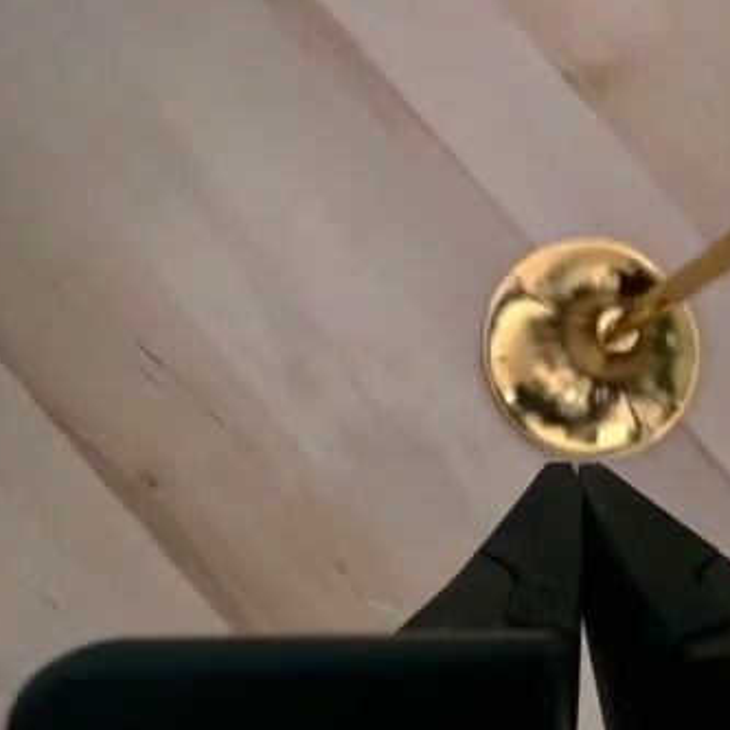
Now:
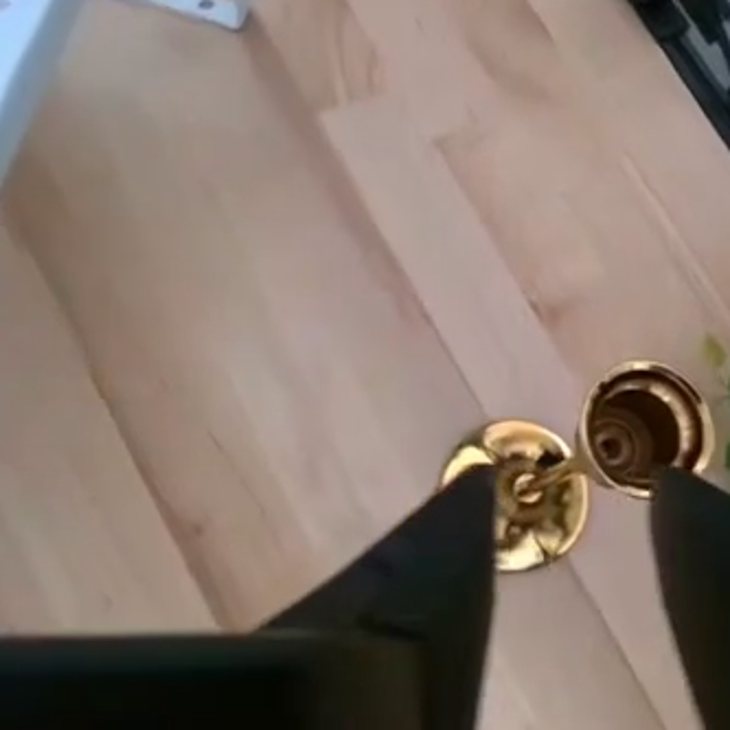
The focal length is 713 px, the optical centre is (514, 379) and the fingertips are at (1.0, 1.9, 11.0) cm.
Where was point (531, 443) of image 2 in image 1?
[598, 268]
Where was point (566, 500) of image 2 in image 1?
[671, 345]
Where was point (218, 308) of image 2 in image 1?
[109, 161]
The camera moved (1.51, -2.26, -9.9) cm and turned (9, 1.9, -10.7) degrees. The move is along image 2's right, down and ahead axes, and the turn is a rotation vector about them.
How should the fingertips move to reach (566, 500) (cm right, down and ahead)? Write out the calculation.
In image 1: (671, 345)
Lens distortion: small
Corrected for the turn = (671, 345) rotated by (-9, -1.9, 10.7) degrees = (641, 484)
Shift in x = 641 - 566 = 75 px
Pixels from centre = 641 - 514 = 127 px
Depth = (focal length * move right - pixels from centre * move ahead) / shift = (713 * 1.51 - 127 * (-9.9)) / 75 = (1076.63 - (-1257.3)) / 75 = 2333.93 / 75 = 31.1 cm
Right of the camera = (x - centre x) * depth / focal length = (566 - 514) * 31.1 / 713 = 2.3 cm
Down from the camera = (y - centre y) * depth / focal length = (500 - 379) * 31.1 / 713 = 5.3 cm
From the fingertips = (right, down, depth) - fingertips = (2.3, 5.3, 31.1) - (1.0, 1.9, 11.0) = (1.3, 3.4, 20.1) cm
Is that point where the fingertips would close? no
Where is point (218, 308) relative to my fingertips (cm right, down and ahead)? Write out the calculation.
In image 1: (109, 161)
Lens distortion: small
Corrected for the turn = (109, 161) rotated by (-9, -1.9, 10.7) degrees = (132, 205)
Shift in y = 205 - 308 = -103 px
Pixels from centre = 205 - 379 = -174 px
Depth = (focal length * move down - pixels from centre * move ahead) / shift = (713 * (-2.26) - (-174) * (-9.9)) / (-103) = (-1611.38 - 1722.6) / (-103) = -3333.98 / (-103) = 32.4 cm
Right of the camera = (x - centre x) * depth / focal length = (218 - 514) * 32.4 / 713 = -13.5 cm
Down from the camera = (y - centre y) * depth / focal length = (308 - 379) * 32.4 / 713 = -3.2 cm
From the fingertips = (right, down, depth) - fingertips = (-13.5, -3.2, 32.4) - (1.0, 1.9, 11.0) = (-14.5, -5.1, 21.4) cm
Is that point where the fingertips would close? no
